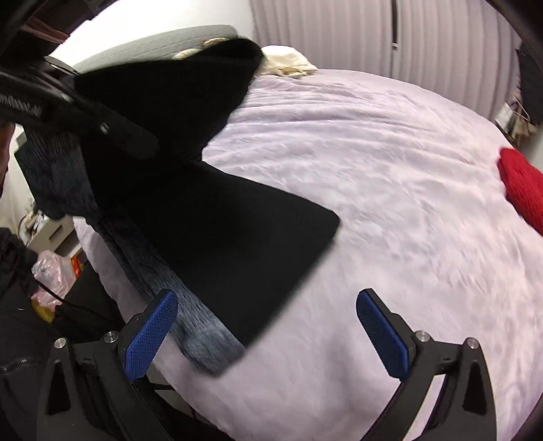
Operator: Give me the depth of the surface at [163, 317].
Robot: 9.1 centimeters
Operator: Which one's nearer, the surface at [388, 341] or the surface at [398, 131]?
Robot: The surface at [388, 341]
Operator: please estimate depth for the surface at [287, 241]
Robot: 21.0 centimeters
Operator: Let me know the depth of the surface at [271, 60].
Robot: 84.3 centimeters
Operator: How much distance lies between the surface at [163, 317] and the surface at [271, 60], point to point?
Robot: 113.6 centimeters
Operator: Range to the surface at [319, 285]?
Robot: 18.7 centimeters
